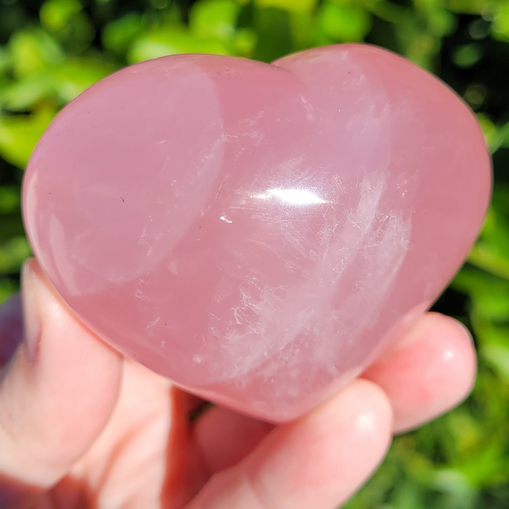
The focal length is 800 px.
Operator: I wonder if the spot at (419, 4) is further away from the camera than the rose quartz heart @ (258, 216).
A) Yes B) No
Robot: A
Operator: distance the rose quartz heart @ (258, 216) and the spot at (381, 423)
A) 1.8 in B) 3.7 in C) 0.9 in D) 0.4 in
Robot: A
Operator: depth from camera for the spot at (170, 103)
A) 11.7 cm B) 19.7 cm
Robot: A
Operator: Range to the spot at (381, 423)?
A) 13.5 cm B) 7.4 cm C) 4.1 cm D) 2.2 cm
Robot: A
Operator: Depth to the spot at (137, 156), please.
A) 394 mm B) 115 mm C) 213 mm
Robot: B
